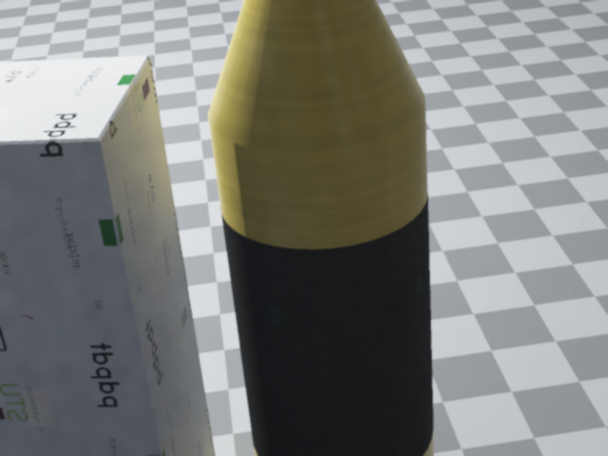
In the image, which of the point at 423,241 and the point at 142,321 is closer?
the point at 142,321

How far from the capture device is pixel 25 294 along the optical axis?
328 mm

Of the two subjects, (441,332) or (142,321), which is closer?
(142,321)

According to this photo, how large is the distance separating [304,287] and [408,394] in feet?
0.22

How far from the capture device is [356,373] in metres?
0.37

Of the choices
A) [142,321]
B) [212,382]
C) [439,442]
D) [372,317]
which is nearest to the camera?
[142,321]

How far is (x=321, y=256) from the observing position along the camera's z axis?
34.8cm

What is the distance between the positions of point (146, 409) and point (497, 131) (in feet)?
1.57

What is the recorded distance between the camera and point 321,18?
32.4cm

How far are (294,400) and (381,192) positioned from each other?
91 mm

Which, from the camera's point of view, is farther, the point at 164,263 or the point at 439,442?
the point at 439,442

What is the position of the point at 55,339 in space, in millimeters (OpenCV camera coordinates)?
(-81, 36, 336)

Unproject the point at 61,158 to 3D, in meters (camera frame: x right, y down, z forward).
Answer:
(-0.071, -0.020, 0.302)

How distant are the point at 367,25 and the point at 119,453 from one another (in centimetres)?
16.8

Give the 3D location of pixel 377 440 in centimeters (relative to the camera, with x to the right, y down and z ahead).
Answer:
(2.8, 8.0, 39.2)

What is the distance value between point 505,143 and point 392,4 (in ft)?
1.12

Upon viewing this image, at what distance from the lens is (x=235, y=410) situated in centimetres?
51.1

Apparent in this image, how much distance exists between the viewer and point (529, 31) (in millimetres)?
940

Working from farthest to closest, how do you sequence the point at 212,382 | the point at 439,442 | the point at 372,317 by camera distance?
1. the point at 212,382
2. the point at 439,442
3. the point at 372,317

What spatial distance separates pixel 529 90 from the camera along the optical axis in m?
0.82

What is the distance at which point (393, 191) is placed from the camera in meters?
0.35

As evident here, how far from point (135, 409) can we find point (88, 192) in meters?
0.08

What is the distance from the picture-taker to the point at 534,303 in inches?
22.43
